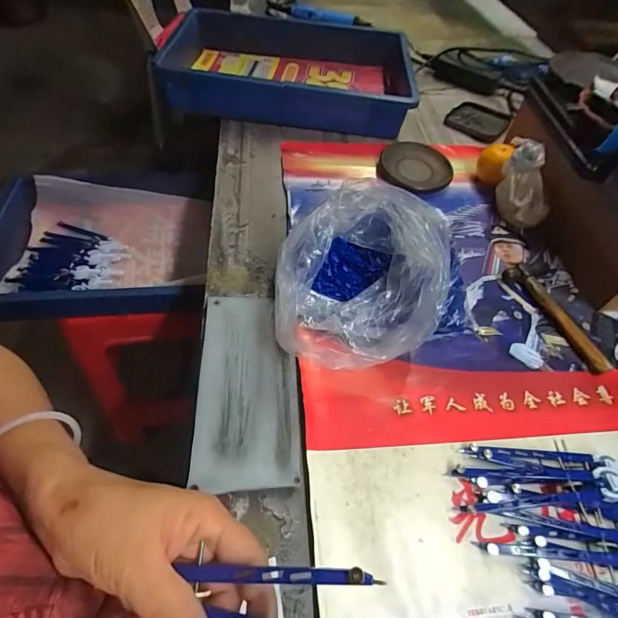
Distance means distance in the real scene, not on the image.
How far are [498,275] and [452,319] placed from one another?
125 millimetres

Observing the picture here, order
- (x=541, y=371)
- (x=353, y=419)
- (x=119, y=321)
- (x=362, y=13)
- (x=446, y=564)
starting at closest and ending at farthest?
(x=446, y=564)
(x=353, y=419)
(x=541, y=371)
(x=119, y=321)
(x=362, y=13)

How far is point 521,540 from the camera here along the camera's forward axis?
0.309 m

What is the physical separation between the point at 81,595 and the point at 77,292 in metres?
0.416

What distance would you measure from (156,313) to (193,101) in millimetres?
363

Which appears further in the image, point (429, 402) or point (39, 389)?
point (429, 402)

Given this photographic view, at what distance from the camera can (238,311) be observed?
414mm

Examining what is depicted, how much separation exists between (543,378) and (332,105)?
0.498m

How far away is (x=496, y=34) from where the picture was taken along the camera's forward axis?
3.596ft

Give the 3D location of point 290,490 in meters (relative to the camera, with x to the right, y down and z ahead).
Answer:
(-0.016, 0.153, 0.319)

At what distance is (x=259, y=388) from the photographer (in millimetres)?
361

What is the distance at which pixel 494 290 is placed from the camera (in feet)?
1.580

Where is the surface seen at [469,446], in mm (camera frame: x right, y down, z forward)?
(150, 128, 353)

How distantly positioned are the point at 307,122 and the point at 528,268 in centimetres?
42.4

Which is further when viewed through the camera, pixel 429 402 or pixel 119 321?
pixel 119 321

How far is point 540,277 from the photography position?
0.489 metres

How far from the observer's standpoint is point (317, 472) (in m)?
0.325

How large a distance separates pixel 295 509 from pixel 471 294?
0.321 metres

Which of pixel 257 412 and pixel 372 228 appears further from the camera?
pixel 372 228

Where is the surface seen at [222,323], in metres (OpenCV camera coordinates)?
(-0.092, 0.016, 0.402)

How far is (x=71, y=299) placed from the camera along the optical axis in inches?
21.61

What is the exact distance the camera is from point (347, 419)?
35.9cm

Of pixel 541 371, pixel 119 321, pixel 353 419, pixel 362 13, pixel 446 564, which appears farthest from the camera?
pixel 362 13
